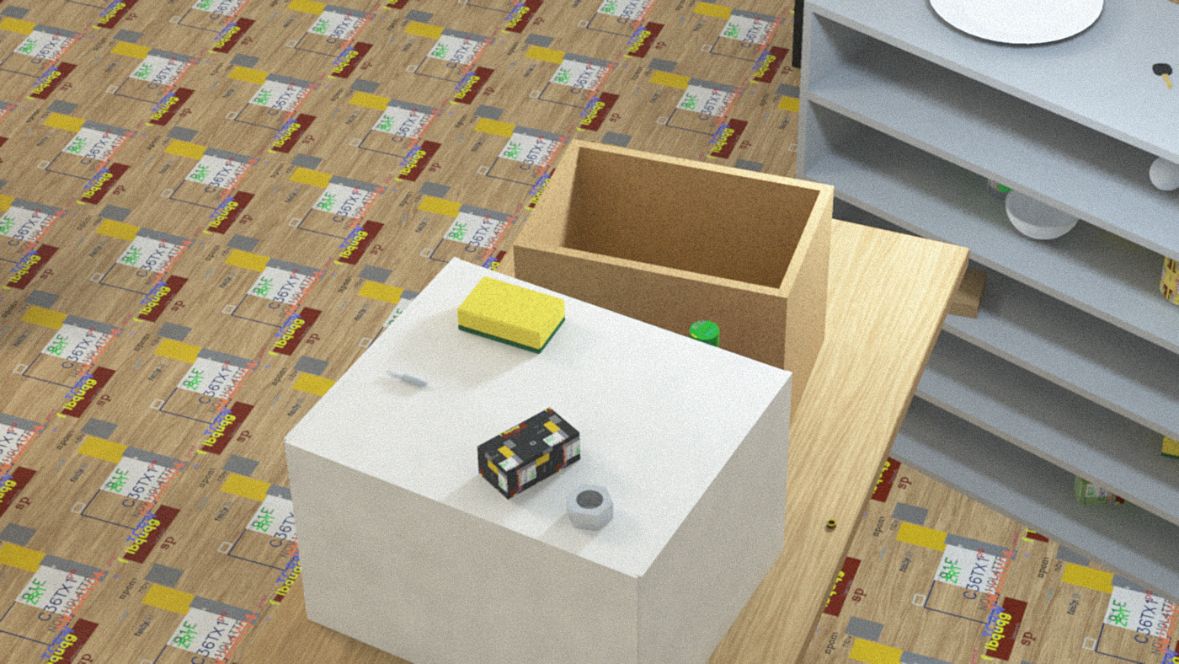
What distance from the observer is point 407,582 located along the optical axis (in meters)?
2.399

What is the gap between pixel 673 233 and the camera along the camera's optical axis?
279.9 cm

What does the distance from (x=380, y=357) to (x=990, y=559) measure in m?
1.478

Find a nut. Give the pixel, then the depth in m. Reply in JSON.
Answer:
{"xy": [587, 499], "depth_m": 2.285}

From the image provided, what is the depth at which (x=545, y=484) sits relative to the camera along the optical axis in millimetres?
2313

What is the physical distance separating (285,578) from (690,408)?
140.2 centimetres

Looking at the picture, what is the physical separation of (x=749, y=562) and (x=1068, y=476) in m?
1.397

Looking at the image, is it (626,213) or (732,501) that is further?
(626,213)

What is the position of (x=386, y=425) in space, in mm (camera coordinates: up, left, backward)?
(-90, 195, -2378)

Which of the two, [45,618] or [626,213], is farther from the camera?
[45,618]

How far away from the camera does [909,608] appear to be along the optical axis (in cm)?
358.5

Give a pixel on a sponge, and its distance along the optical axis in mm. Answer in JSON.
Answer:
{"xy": [511, 314], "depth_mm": 2459}

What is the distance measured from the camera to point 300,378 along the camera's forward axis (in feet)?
13.086

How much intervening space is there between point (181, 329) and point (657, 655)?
6.344 feet

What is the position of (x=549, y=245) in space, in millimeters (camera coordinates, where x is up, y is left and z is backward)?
(92, 42, -2628)

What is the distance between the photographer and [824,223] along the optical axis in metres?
2.686

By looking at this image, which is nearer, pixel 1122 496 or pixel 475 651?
pixel 475 651

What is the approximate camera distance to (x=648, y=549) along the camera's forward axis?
2.247 metres

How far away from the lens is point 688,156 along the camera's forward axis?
4431mm
